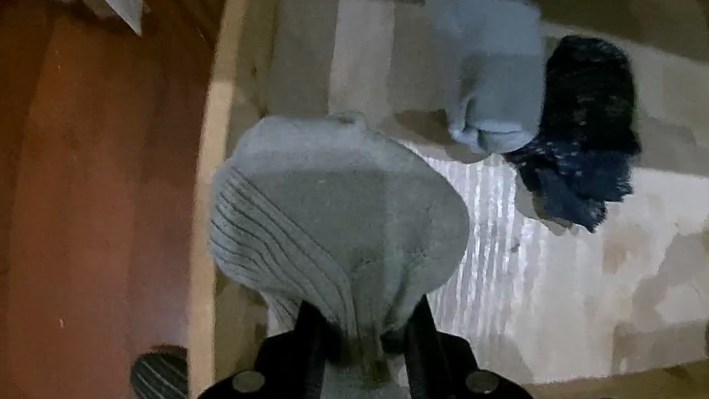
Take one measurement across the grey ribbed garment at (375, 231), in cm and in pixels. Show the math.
Real size ≈ 5.8 cm
Opposite edges: (269, 313), (444, 178)
Apparent size = √((444 - 269)² + (313 - 178)²) = 221 px
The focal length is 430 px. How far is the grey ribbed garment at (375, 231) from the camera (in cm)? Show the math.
Depth = focal length · real size / apparent size = 430 · 5.8 / 221 = 11.3 cm
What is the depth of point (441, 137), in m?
0.224
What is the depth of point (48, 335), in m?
0.452
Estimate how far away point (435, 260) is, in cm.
10.9
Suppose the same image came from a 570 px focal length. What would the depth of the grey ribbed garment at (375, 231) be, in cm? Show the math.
Depth = focal length · real size / apparent size = 570 · 5.8 / 221 = 15.0 cm
